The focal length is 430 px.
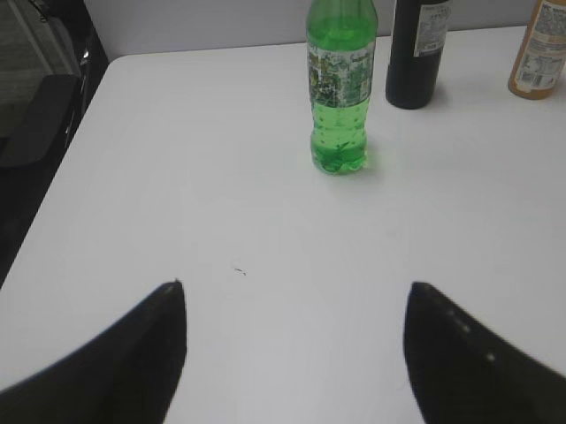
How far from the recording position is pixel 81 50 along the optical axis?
28.94 inches

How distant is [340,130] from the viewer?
0.431m

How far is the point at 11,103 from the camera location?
5.964 feet

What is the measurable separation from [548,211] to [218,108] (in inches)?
15.83

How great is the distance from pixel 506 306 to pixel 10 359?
41.3 centimetres

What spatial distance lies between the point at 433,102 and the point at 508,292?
27.7cm

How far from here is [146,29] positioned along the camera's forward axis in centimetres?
65.3

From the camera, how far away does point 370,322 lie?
1.204 ft

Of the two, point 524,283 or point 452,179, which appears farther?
point 452,179

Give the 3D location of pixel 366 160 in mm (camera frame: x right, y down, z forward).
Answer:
(93, -46, 500)

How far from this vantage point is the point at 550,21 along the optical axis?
0.467 m

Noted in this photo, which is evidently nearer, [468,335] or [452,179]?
[468,335]

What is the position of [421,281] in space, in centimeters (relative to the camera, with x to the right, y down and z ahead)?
(12.1, 7.3, 38.9)

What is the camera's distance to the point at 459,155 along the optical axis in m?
0.494

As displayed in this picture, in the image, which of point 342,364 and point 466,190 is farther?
point 466,190

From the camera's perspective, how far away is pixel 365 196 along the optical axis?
462mm

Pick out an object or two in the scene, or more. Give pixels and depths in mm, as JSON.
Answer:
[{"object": "sprite", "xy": [340, 84], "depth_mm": 386}]

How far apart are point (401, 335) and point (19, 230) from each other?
461 mm
